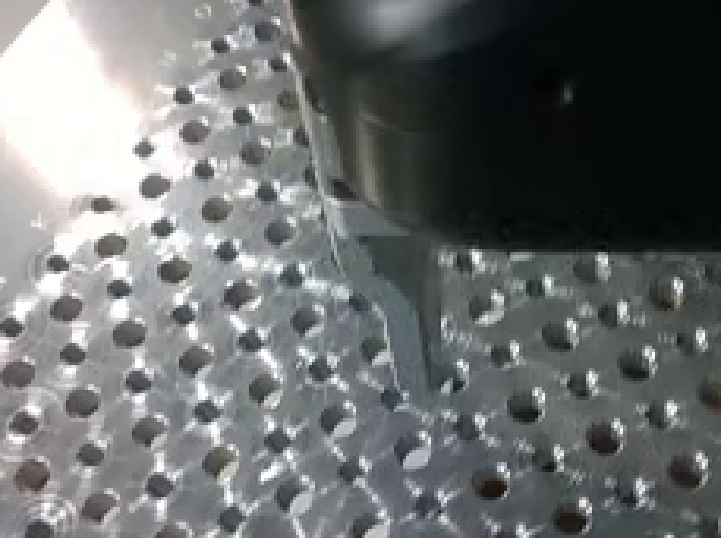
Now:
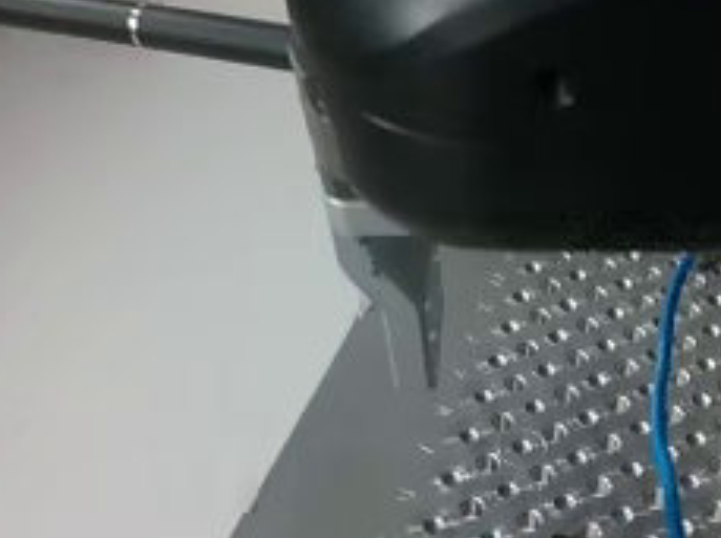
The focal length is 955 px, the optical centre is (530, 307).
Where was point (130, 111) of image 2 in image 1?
out of view
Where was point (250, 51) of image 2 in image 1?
out of view
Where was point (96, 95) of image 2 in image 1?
out of view
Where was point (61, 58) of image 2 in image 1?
out of view
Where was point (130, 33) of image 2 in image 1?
out of view
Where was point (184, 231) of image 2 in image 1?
out of view
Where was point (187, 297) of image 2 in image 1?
out of view
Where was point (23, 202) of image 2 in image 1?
out of view
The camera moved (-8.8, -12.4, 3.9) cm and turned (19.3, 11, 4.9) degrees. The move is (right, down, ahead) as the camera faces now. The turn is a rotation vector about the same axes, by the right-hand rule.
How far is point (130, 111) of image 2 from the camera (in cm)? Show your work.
Match in image 1: out of view, so can't triangulate
Estimated depth ≈ 184.8 cm
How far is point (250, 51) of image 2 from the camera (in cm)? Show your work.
Match in image 1: out of view, so can't triangulate
Estimated depth ≈ 63.4 cm
